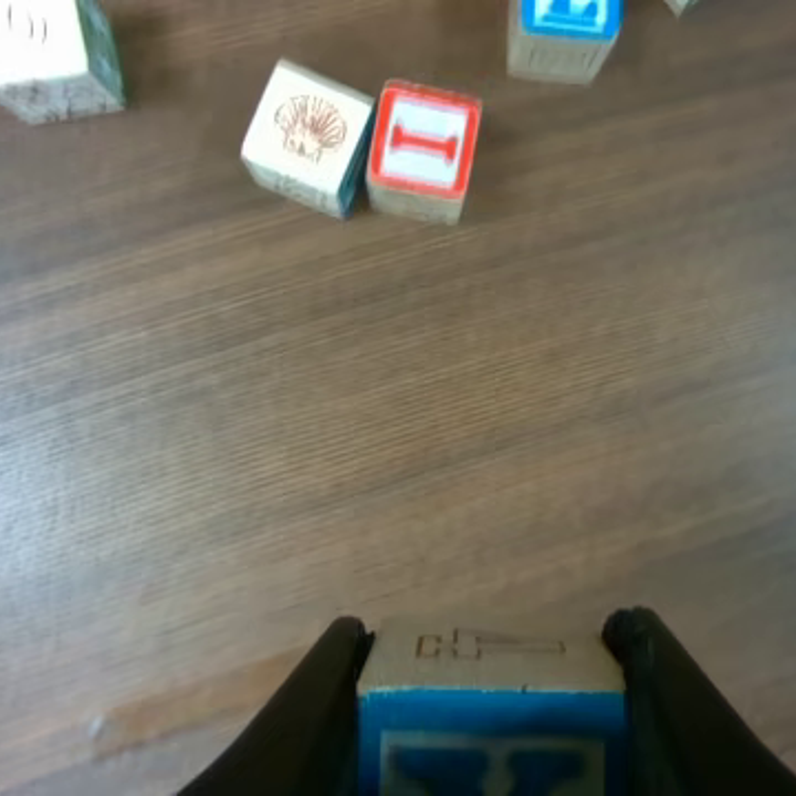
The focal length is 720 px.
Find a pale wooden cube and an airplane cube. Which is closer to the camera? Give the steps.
Pale wooden cube: pixel (547, 54), depth ≈ 23.2 cm
Airplane cube: pixel (40, 40), depth ≈ 20.4 cm
Depths: 20.4 < 23.2
Answer: airplane cube
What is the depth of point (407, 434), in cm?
24.3
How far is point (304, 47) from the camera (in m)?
0.242
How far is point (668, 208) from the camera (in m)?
0.255
